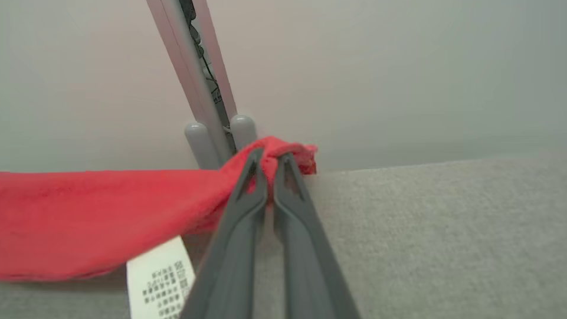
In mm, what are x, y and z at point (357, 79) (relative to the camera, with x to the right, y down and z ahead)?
(109, -119, 424)

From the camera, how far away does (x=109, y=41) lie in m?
0.374

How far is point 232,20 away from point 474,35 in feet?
1.058

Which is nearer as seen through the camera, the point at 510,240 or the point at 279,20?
the point at 510,240

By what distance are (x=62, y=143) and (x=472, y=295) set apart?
59.6 cm

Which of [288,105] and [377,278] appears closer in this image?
[377,278]

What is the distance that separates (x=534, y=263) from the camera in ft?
0.432

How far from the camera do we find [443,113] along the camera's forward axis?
1.518ft

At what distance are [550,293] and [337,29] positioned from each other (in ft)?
1.127

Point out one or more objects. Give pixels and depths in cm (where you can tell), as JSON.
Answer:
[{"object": "pale metal post", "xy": [185, 43], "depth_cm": 39.2}, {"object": "white care label", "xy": [159, 291]}, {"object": "garment", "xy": [39, 216]}]

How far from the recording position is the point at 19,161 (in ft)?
1.677

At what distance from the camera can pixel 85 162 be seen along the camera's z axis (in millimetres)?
516

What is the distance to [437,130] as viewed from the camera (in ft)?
1.584

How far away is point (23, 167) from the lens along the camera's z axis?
520 millimetres

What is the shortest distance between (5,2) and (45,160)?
0.282 m

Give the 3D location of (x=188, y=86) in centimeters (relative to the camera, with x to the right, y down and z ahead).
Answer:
(-14.5, -11.1, 43.0)

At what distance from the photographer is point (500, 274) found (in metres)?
0.131

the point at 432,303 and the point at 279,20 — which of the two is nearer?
the point at 432,303
